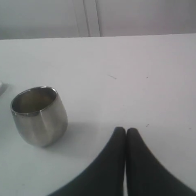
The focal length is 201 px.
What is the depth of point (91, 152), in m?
0.318
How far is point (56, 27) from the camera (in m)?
1.180
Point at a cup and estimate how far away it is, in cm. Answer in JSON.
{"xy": [39, 115], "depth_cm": 28.7}
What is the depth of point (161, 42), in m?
0.656
